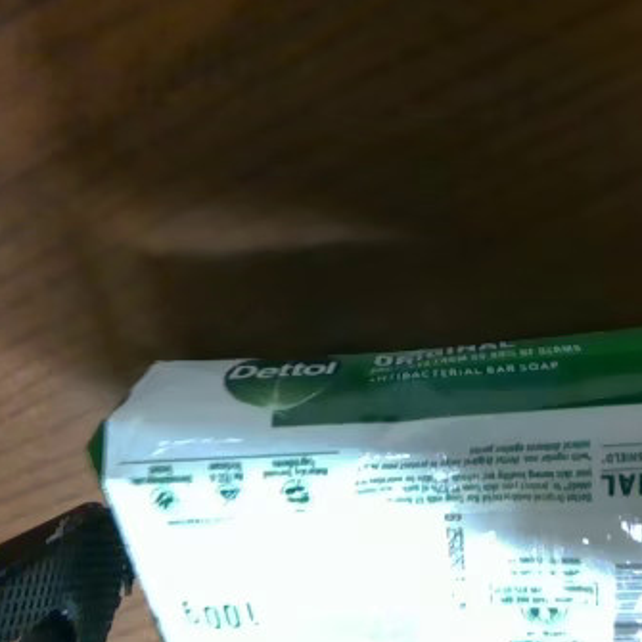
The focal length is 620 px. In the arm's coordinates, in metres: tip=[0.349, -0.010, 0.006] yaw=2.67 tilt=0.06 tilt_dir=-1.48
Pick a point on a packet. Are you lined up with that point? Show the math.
Packet: pixel (451, 512)
Going straight down, the gripper lands at: (412, 562)
Gap right in the image ≈ 0.005 m
Gap up in the image ≈ 0.016 m
Image right, in the arm's axes = (cos(yaw), sin(yaw)) = (cos(2.67), sin(2.67)) = (-0.891, 0.454)
Image up, in the arm's axes = (-sin(yaw), cos(yaw)) = (-0.454, -0.891)
Move = gap right × image right + gap up × image up = 0.005 × (-0.891, 0.454) + 0.016 × (-0.454, -0.891) = (-0.012, -0.012) m
New position = tip + move = (0.349, -0.010) + (-0.012, -0.012) = (0.337, -0.022) m
Distance to move = √((-0.012)² + (-0.012)²) = 0.017 m
Lined up (within 0.02 m)? 0.017 < 0.02, so yes
